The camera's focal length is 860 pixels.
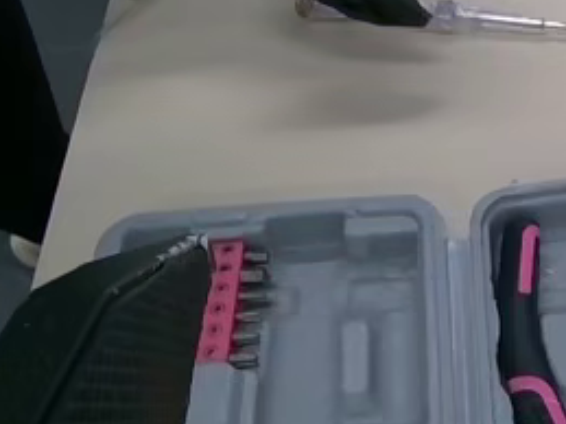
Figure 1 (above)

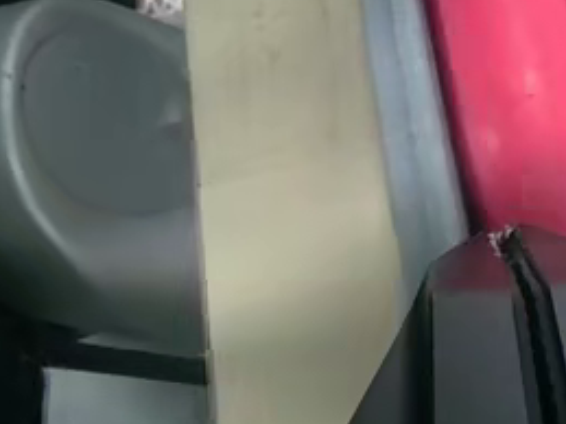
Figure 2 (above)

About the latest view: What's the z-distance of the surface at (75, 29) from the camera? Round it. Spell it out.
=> ten inches
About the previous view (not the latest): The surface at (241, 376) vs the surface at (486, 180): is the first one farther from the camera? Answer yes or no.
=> no
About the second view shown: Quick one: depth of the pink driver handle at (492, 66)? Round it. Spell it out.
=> five inches
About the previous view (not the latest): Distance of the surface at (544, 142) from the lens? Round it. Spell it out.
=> twelve inches
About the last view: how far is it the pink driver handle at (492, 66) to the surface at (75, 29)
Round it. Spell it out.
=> seven inches
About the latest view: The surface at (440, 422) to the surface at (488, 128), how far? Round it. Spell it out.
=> two inches
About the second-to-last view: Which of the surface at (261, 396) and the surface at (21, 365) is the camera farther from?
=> the surface at (261, 396)
